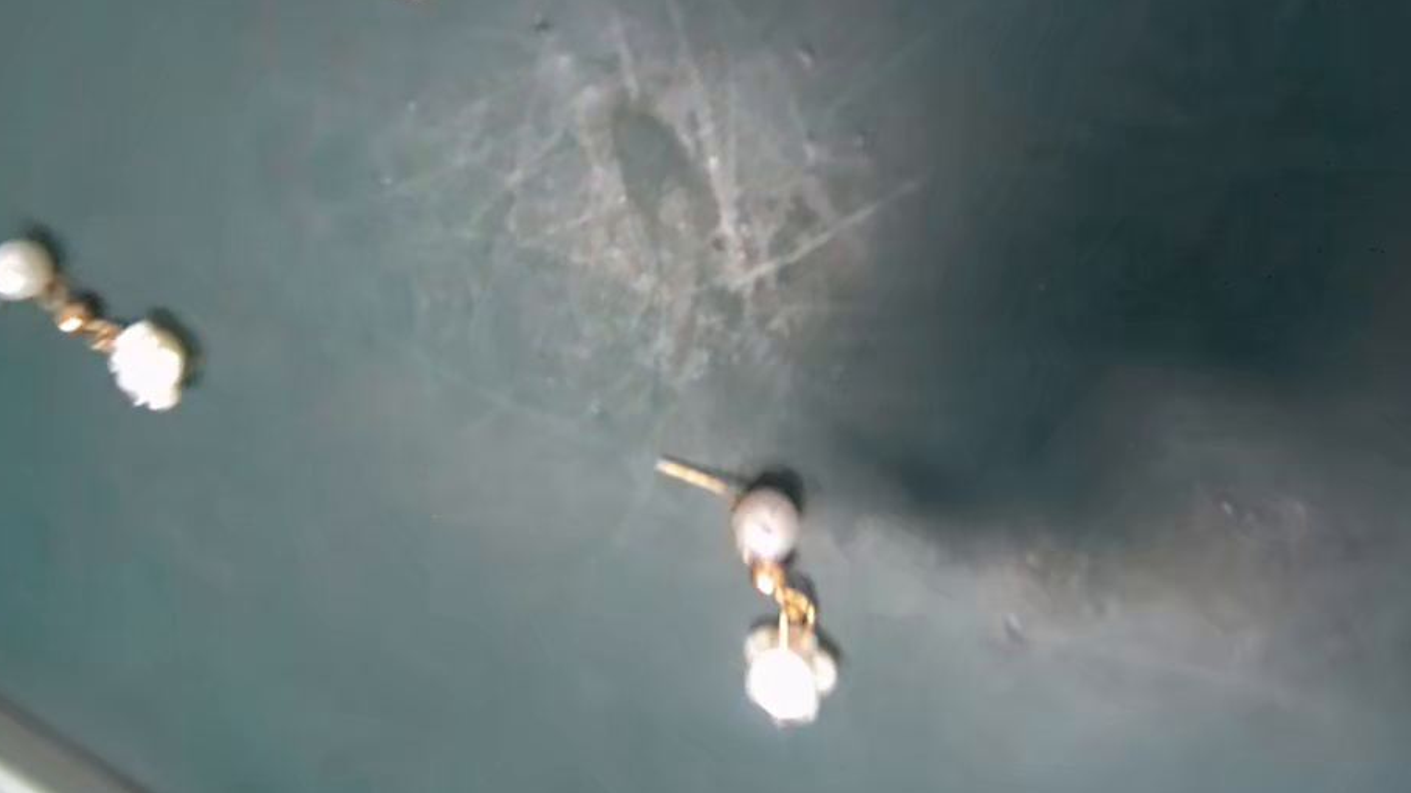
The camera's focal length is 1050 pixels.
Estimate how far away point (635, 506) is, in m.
0.14
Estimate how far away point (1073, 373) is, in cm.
11.1
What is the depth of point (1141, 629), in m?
0.12
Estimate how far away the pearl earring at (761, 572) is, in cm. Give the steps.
Real size ≈ 3.1 cm
Opposite edges: (723, 476), (817, 713)
Size in the image = √((817 - 723)² + (713 - 476)²) = 255 px
Depth = focal length · real size / size in the image = 1050 · 3.1 / 255 = 12.8 cm
